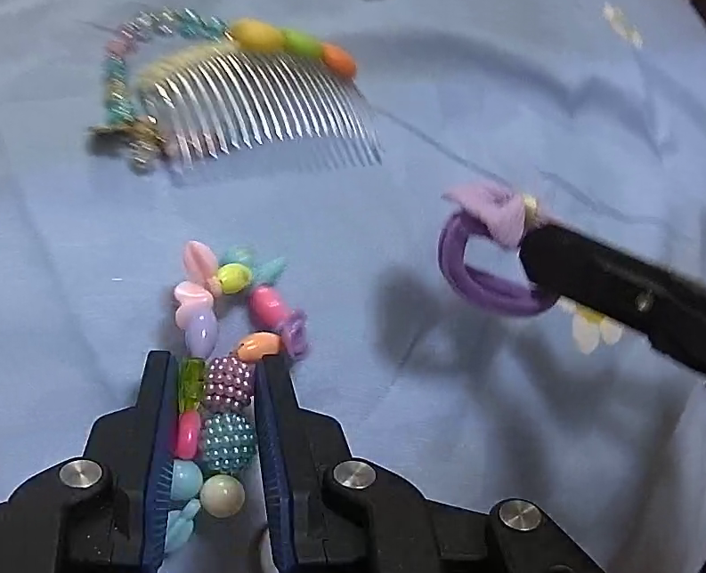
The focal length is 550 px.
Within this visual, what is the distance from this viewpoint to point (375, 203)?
0.185 meters

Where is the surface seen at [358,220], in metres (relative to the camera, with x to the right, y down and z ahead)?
(0.002, -0.021, 0.179)

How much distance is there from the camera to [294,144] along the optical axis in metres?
0.178

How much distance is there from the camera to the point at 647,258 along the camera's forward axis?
0.243 meters

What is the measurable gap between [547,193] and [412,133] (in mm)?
70

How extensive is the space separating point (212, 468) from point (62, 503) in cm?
5.2

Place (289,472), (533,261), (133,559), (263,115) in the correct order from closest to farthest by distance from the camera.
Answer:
1. (133,559)
2. (289,472)
3. (533,261)
4. (263,115)

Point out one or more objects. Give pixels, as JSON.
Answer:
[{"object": "metal ring", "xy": [264, 553]}, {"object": "thin bead chain", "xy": [133, 63]}, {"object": "colourful beaded bracelet", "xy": [231, 281]}, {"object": "hair tie", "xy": [472, 259]}]

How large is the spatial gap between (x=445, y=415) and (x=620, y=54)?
33.5 cm

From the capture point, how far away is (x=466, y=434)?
0.543ft

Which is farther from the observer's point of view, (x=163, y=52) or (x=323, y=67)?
(x=323, y=67)

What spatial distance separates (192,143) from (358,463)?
114mm

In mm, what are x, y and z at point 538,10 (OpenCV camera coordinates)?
(133, -174, 318)

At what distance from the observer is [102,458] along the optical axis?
0.082 meters

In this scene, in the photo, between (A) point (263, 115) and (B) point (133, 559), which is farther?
(A) point (263, 115)

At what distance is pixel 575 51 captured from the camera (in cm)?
31.3

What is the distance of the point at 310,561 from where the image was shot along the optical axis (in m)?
0.071

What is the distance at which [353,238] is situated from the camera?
17.5cm
